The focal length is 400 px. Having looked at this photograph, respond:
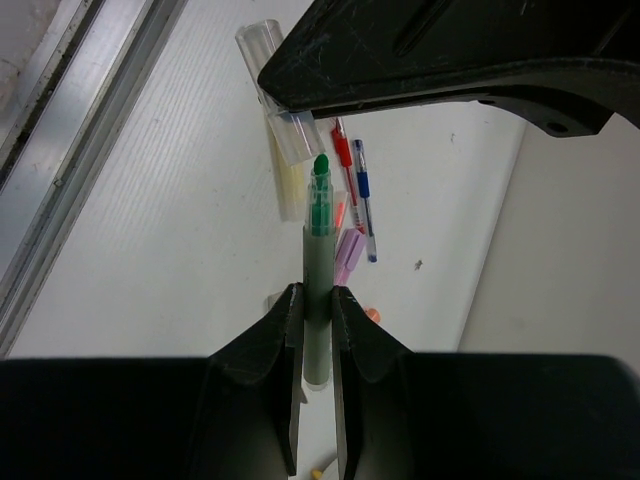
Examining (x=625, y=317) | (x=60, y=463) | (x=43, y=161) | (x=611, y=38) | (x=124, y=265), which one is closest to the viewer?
(x=60, y=463)

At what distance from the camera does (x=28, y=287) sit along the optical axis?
22.9 cm

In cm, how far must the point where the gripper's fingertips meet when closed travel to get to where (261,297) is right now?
21.7

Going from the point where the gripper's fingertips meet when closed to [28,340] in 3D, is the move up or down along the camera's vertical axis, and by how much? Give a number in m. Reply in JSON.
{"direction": "down", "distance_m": 0.039}

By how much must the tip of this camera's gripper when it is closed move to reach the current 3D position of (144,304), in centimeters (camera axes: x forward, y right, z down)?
(12.8, -12.1, 2.6)

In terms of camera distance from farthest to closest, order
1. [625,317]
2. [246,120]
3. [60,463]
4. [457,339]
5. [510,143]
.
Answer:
1. [510,143]
2. [457,339]
3. [625,317]
4. [246,120]
5. [60,463]

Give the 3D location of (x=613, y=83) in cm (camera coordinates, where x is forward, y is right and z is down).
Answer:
(10.4, 7.9, -4.1)

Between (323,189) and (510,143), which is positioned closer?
(323,189)

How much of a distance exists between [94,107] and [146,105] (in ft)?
0.101

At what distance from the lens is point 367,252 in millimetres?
471

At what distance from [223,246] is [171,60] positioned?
0.140 m

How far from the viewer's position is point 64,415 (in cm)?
3.1

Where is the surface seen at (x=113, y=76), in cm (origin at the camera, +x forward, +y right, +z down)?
(24.9, -13.0, -10.3)

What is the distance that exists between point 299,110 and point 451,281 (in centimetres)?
62.5

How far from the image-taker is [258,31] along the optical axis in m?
0.106

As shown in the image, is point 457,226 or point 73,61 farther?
point 457,226

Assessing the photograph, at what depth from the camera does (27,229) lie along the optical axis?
232mm

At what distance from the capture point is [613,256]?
2.151ft

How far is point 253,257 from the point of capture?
1.125 ft

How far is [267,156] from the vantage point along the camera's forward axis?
1.105 ft

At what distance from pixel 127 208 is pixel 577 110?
24.9 cm

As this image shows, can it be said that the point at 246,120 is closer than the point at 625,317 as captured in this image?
Yes

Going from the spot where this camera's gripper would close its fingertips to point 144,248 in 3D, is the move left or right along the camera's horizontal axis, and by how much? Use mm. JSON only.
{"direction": "left", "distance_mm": 119}

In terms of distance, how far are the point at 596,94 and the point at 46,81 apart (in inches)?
10.60

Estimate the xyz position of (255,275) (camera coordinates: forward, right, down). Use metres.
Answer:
(0.347, -0.054, 0.033)

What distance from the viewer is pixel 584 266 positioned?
677mm

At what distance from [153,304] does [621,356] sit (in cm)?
68.3
